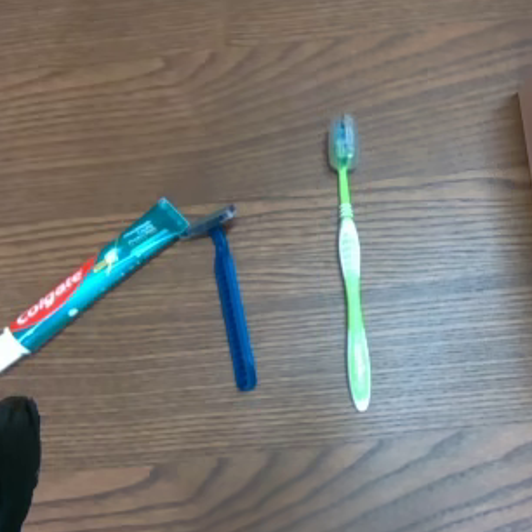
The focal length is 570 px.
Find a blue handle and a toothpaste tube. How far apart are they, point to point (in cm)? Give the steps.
Blue handle: pixel (225, 265), depth ~ 36.4 cm
Toothpaste tube: pixel (160, 226), depth ~ 37.1 cm
Difference across the image ~ 5.0 cm
Depth difference = 37.1 - 36.4 = 0.7 cm
Total distance = sqrt(difference across the image**2 + depth difference**2) = sqrt(5.0**2 + 0.7**2) = 5.0 cm
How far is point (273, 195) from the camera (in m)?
0.383
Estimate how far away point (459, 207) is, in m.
0.375
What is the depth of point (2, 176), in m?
0.396
